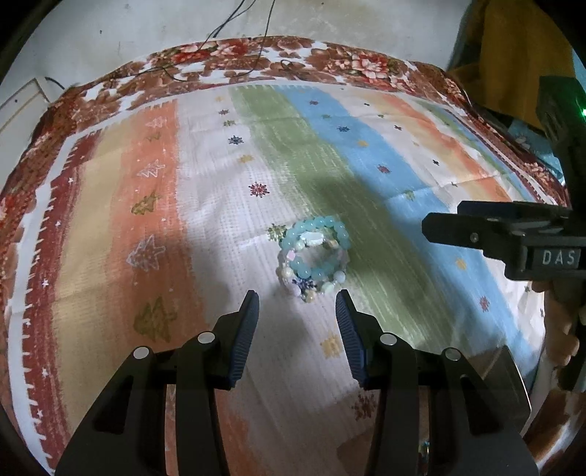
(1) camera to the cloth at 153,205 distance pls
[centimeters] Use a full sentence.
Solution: The range from the camera to the cloth at 153,205 is 21.3 cm.
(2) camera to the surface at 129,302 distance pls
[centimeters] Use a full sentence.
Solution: The surface at 129,302 sits 15.3 cm from the camera.
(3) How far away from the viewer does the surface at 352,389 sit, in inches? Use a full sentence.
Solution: Seen from the camera, the surface at 352,389 lies at a depth of 5.7 in.
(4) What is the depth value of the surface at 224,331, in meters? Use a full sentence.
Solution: The distance from the camera to the surface at 224,331 is 0.084 m.
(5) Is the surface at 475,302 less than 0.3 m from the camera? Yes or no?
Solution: Yes
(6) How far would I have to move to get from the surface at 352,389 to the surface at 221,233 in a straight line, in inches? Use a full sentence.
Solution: Measured in 3D, the distance from the surface at 352,389 to the surface at 221,233 is 7.1 in.
